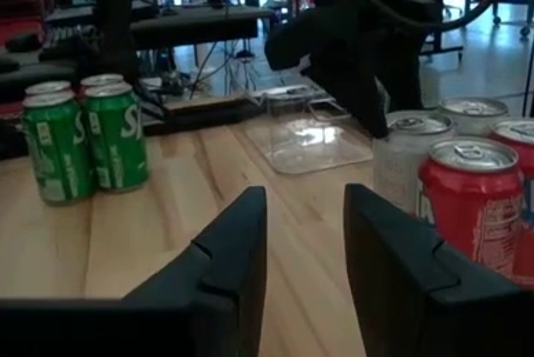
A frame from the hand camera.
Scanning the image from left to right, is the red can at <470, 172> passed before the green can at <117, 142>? no
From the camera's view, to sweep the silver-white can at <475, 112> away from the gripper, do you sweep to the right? yes
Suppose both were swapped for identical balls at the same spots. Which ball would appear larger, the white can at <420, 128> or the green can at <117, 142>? the white can
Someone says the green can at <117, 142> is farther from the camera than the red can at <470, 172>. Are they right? yes
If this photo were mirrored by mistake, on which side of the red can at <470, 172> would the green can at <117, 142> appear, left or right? right
